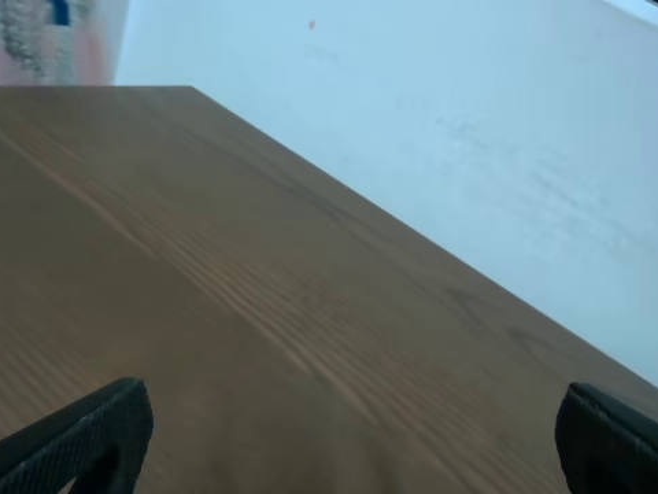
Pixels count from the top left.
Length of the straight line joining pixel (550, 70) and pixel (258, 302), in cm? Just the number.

45.8

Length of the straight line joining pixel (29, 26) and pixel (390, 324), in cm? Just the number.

72.1

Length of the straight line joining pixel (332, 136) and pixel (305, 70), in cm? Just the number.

10.8

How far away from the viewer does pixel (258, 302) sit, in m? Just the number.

0.381

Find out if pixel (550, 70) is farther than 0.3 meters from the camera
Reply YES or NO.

YES

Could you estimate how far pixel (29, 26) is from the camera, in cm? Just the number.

70.6

